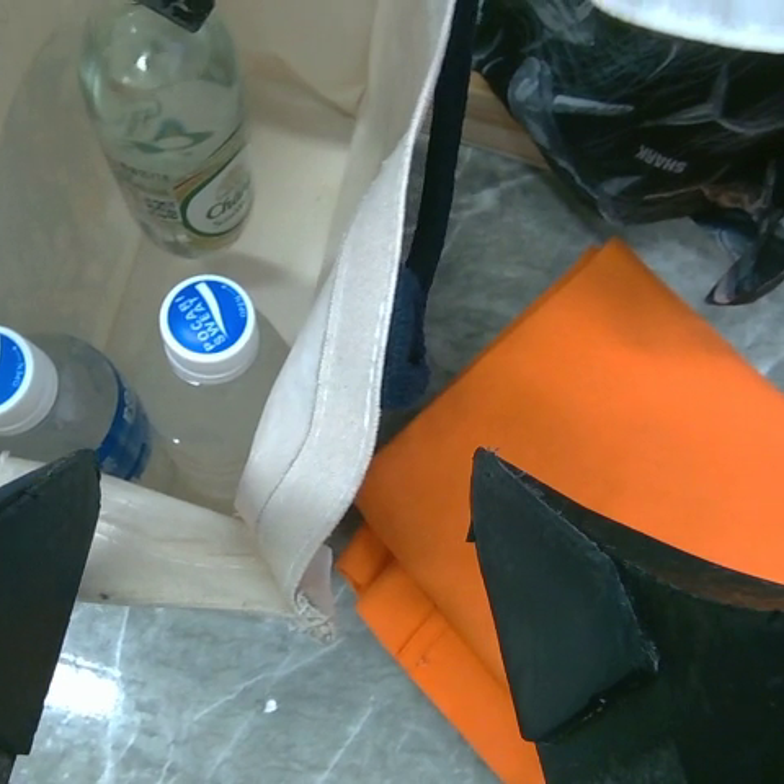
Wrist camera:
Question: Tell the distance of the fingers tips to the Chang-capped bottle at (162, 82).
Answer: 16.5 cm.

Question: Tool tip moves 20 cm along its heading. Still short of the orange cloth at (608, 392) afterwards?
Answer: No.

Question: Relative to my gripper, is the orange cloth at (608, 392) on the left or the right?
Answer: Right.

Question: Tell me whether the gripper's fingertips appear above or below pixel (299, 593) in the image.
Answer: Above.

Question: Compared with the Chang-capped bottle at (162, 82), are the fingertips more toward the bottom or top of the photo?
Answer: Bottom.

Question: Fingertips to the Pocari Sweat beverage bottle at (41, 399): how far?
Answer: 9.2 cm.

